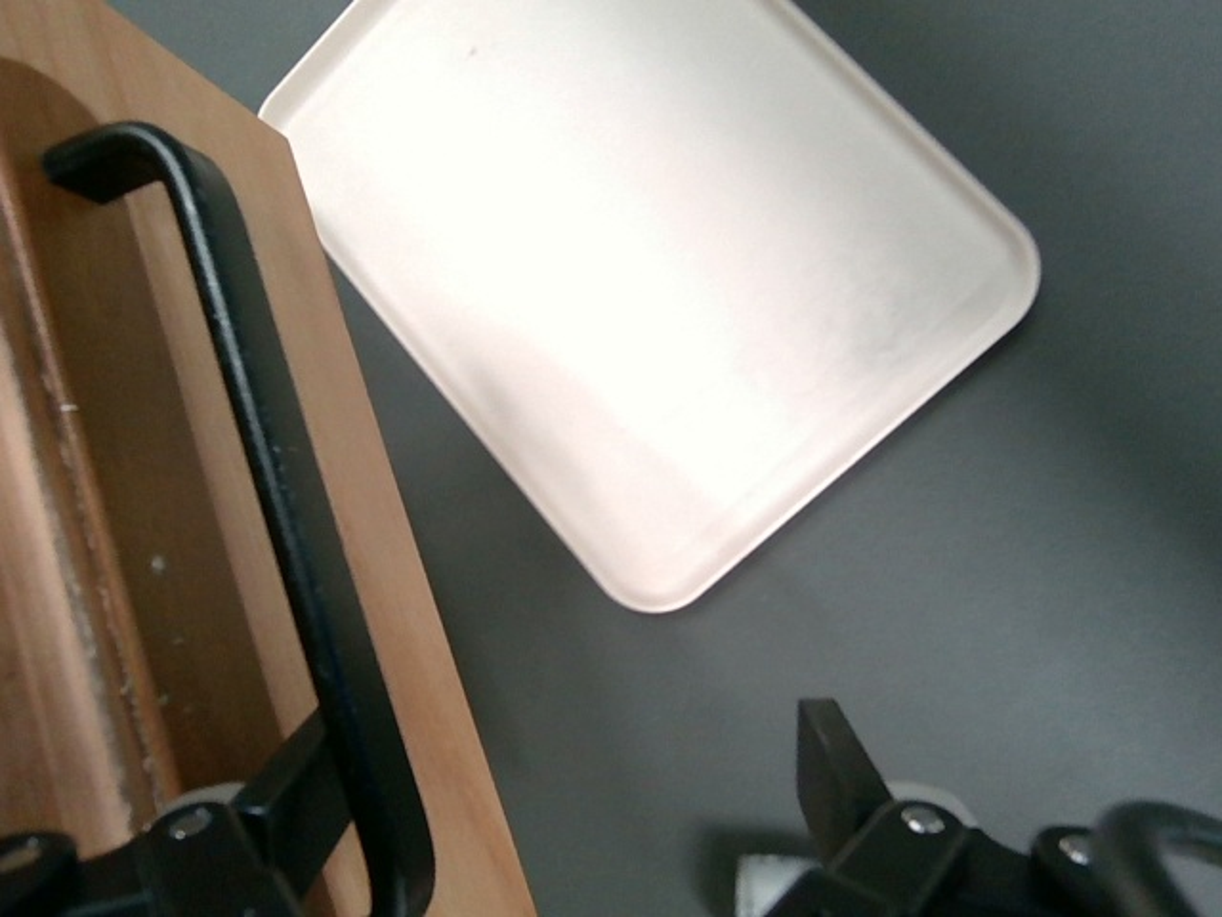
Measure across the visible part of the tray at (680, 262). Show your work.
Real size ≈ 27.5 cm
Edge pixels: (432, 379), (828, 40)
Size in the image = √((828 − 432)² + (379 − 40)²) = 521 px
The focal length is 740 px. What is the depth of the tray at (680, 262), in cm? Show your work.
Depth = focal length × real size ÷ size in the image = 740 × 27.5 ÷ 521 = 39.1 cm
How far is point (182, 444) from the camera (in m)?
0.158
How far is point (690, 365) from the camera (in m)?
0.387
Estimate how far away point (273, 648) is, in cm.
16.2
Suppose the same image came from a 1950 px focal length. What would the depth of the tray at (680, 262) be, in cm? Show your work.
Depth = focal length × real size ÷ size in the image = 1950 × 27.5 ÷ 521 = 102.9 cm
